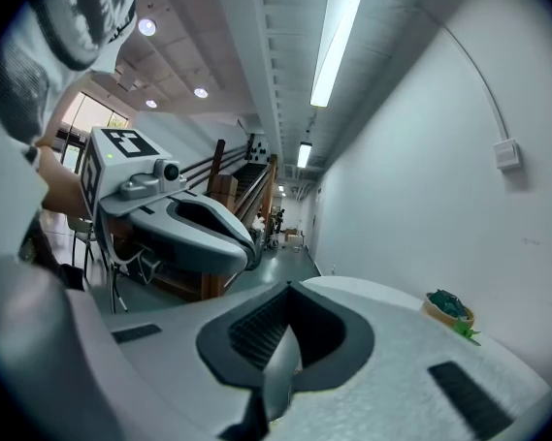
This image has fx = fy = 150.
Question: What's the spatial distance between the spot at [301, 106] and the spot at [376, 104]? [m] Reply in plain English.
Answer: Straight-line distance, the spot at [301, 106] to the spot at [376, 104]: 1.20 m.

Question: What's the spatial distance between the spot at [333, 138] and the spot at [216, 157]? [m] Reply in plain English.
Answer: Straight-line distance, the spot at [333, 138] to the spot at [216, 157]: 3.08 m.

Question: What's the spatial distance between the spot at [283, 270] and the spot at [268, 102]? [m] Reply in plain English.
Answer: Straight-line distance, the spot at [283, 270] to the spot at [268, 102]: 3.02 m.

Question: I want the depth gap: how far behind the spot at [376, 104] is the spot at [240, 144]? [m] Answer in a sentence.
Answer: The difference in camera distance, the spot at [240, 144] minus the spot at [376, 104], is 4.14 m.

